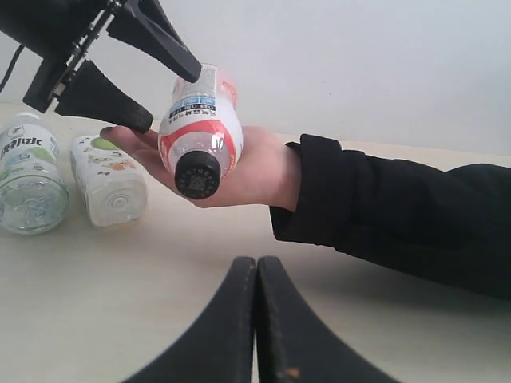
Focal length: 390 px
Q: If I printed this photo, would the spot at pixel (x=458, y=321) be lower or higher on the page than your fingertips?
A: The spot at pixel (x=458, y=321) is lower in the photo.
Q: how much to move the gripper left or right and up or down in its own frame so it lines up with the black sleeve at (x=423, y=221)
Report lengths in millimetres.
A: Shift 126 millimetres to the right and 61 millimetres down.
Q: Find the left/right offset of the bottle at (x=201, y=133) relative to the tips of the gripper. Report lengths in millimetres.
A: From here, 29 millimetres to the left.
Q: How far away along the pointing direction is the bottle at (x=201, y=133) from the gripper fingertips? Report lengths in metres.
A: 0.124 metres ahead.
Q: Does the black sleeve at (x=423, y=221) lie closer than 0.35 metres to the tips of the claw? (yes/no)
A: Yes
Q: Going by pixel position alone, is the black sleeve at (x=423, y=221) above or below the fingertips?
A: In the image, the black sleeve at (x=423, y=221) is above the fingertips.
